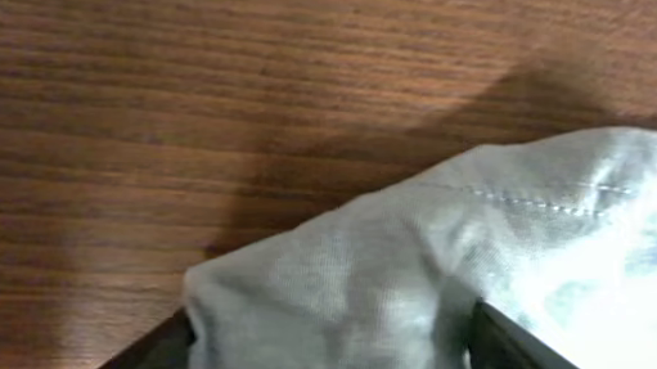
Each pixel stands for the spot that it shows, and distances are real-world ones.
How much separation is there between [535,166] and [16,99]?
121mm

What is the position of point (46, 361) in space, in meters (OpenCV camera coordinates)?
(-0.066, 0.042, 0.099)

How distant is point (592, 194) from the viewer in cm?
10.2

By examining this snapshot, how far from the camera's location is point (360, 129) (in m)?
0.103

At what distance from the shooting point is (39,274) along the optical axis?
0.097 meters

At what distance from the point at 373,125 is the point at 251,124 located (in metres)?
0.030

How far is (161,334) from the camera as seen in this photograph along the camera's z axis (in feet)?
0.260

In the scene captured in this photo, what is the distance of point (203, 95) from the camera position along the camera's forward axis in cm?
9.8

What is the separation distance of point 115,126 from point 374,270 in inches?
2.67

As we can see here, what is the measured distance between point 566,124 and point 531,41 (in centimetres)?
2.4

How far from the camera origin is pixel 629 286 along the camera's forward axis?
0.109 meters

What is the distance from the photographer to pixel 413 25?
0.102 m

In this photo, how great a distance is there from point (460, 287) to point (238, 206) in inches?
2.22

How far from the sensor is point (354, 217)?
0.319 ft

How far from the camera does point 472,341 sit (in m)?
0.094

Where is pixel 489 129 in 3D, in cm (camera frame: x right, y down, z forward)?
(4.2, -1.4, 10.8)

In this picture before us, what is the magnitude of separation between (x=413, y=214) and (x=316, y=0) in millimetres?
55

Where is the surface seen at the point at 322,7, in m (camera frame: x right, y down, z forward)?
(-0.002, -0.042, 0.099)
